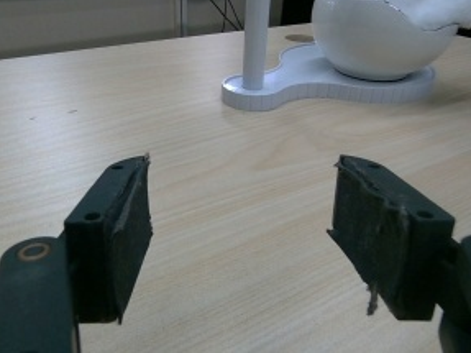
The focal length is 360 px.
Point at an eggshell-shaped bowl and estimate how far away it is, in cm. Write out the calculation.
Position in the image: (378, 48)
Endpoints: (313, 11), (429, 62)
Span in the image = √((429 - 313)² + (62 - 11)²) = 127 px
True span ≈ 11.8 cm
Distance = focal length × true span / span in the image = 360 × 11.8 / 127 = 33.4 cm
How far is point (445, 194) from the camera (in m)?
0.222
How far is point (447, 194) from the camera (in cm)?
22.2
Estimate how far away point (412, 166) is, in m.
0.248
